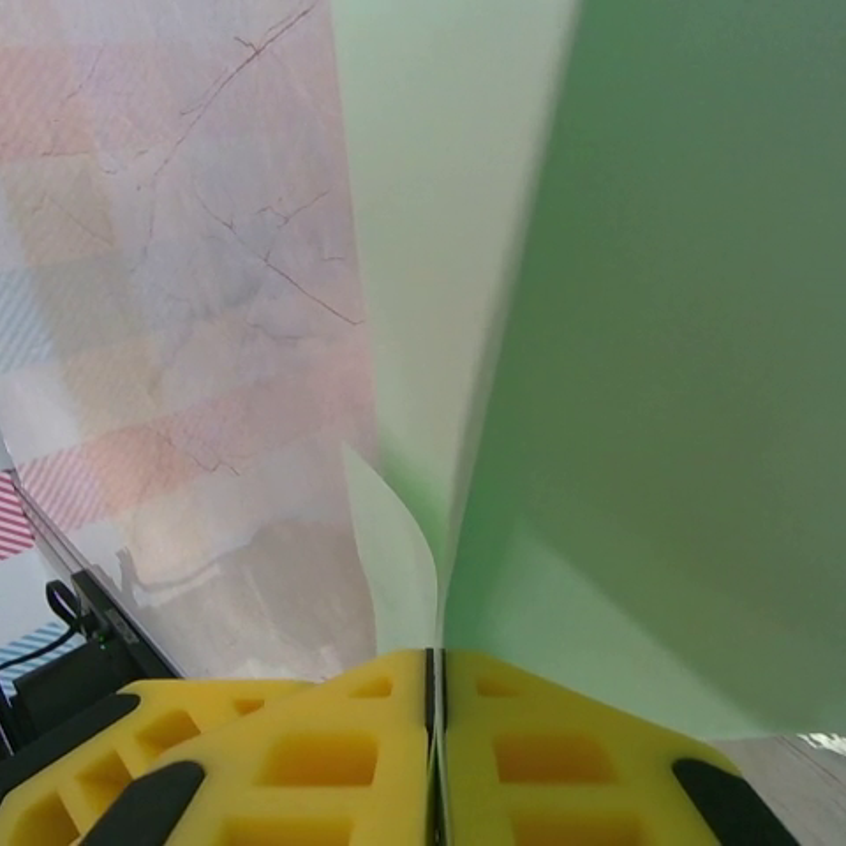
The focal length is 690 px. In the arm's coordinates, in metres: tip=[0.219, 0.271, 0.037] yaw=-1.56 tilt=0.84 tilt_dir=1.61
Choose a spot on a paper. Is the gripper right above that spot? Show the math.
Paper: pixel (716, 355)
Spot straight below the gripper: (567, 591)
Gap right in the picture ≈ 0.016 m
Gap up in the picture ≈ 0.045 m
Picture right, in the arm's axes = (cos(yaw), sin(yaw)) = (cos(-1.56), sin(-1.56)) = (0.011, -1.000)
Picture up, in the arm's axes = (-sin(yaw), cos(yaw)) = (1.000, 0.011)
Move = gap right * picture right + gap up * picture up = 0.016 * (0.011, -1.000) + 0.045 * (1.000, 0.011) = (0.045, -0.016) m
Goal = tip + move = (0.219, 0.271) + (0.045, -0.016) = (0.264, 0.255) m
Distance to move = sqrt(0.045^2 + (-0.016)^2) = 0.048 m
Lined up (within 0.02 m)? 0.048 >= 0.02, so no
